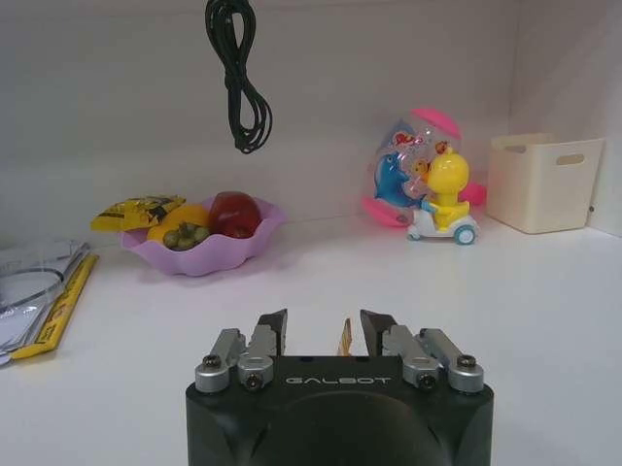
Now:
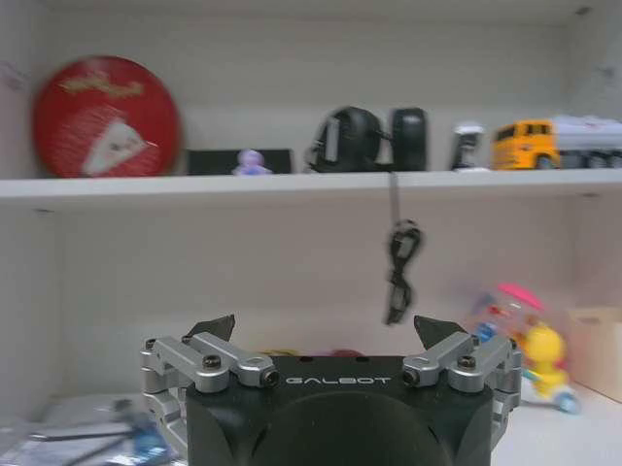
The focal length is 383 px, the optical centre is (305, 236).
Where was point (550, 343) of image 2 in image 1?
[455, 170]
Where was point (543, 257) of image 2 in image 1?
[478, 79]
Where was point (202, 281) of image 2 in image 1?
[55, 119]
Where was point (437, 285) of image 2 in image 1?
[348, 116]
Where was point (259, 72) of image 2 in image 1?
out of view
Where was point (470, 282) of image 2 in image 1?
[388, 111]
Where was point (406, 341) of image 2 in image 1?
[313, 182]
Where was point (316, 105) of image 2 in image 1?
out of view
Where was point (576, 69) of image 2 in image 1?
out of view
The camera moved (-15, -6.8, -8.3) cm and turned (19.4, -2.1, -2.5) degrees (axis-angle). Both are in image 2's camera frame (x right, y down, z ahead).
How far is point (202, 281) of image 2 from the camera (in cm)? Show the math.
Match in image 1: (55, 119)
Lens distortion: small
Without the rotation = (55, 119) rotated by (-19.4, 2.1, 2.5) degrees = (88, 244)
Parallax in x = 88 - 202 = -114 px
Pixels from centre = 88 - 305 = -217 px
Depth = (focal length * move right - pixels from centre * move ahead) / parallax = (383 * (-15) - (-217) * (-8.3)) / (-114) = (-5745 - 1801.1) / (-114) = -7546.1 / (-114) = 66.2 cm
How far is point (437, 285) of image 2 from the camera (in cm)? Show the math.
Match in image 1: (348, 116)
Lens distortion: small
Without the rotation = (348, 116) rotated by (-19.4, 2.1, 2.5) degrees = (362, 251)
Parallax in x = 362 - 437 = -75 px
Pixels from centre = 362 - 305 = 57 px
Depth = (focal length * move right - pixels from centre * move ahead) / parallax = (383 * (-15) - 57 * (-8.3)) / (-75) = (-5745 - (-473.1)) / (-75) = -5271.9 / (-75) = 70.3 cm
